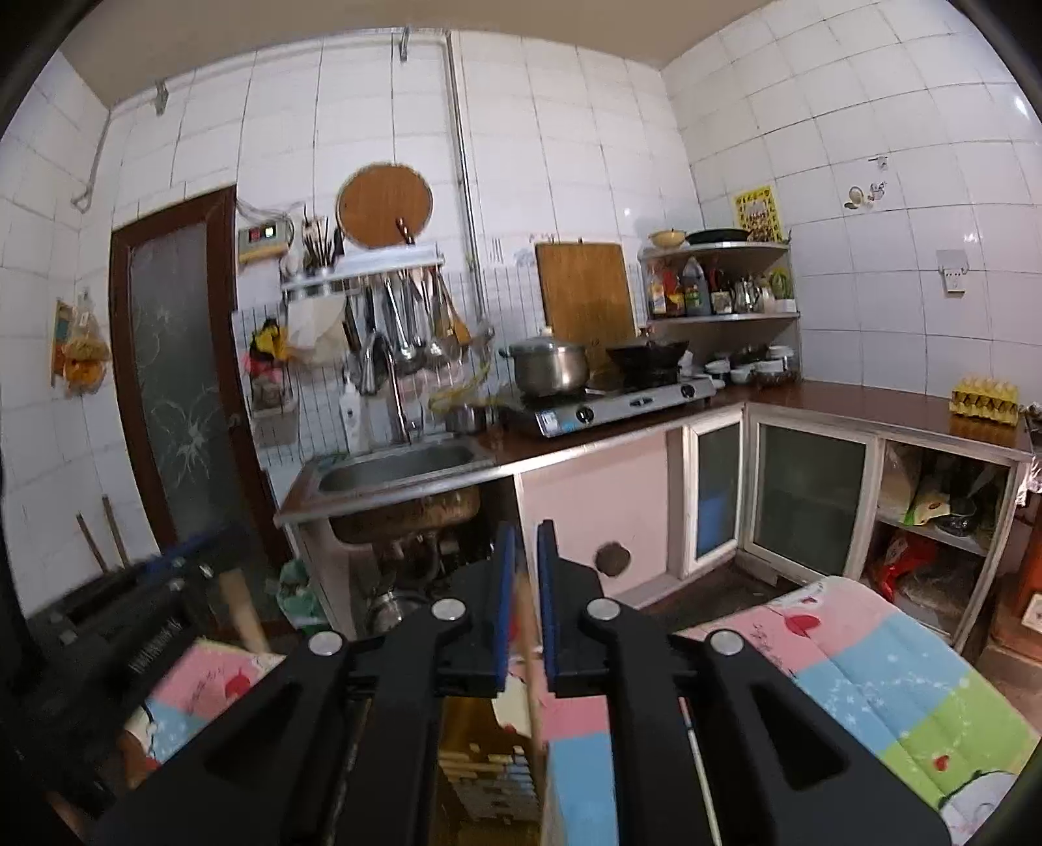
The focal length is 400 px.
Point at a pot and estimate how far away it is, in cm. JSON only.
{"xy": [548, 365], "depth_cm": 121.4}
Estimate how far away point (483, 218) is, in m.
1.447
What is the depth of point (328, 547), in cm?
108.1
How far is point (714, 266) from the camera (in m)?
1.637
